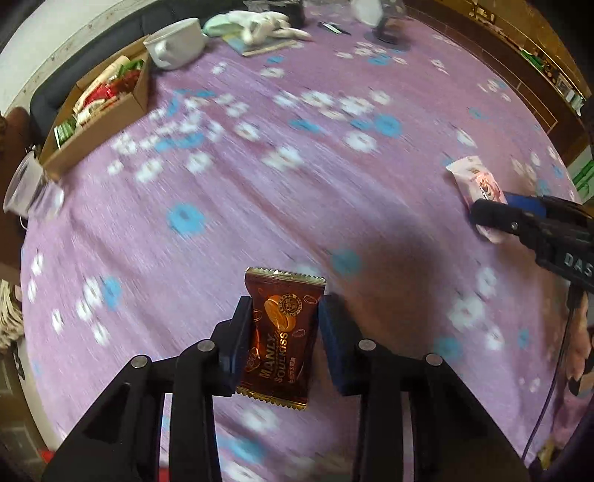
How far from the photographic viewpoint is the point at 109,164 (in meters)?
0.176

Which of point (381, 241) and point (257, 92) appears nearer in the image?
point (381, 241)

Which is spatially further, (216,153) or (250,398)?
(216,153)

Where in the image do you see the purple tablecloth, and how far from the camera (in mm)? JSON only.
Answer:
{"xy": [297, 185], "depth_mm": 148}

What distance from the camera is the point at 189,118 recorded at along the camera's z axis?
0.179 m

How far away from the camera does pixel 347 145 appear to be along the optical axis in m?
0.157

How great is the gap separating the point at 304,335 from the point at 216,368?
0.153 feet

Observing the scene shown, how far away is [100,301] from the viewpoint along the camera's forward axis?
0.431 feet

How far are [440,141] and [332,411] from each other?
22.7cm

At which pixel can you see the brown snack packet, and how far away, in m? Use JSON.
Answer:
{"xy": [280, 339], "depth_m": 0.101}

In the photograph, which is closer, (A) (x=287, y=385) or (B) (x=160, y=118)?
(A) (x=287, y=385)

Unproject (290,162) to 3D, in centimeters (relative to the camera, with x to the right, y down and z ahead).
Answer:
(0.4, -5.7, 15.4)

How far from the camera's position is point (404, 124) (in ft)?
0.537

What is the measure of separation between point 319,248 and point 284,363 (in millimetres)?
68

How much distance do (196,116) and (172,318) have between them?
173 mm

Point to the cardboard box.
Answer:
[100, 119]

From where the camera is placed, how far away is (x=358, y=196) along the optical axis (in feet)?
0.470

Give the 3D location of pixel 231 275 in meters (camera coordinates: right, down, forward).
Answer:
(-0.032, 0.019, 0.134)

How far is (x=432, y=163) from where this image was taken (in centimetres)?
15.0

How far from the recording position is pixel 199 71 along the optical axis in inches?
8.53
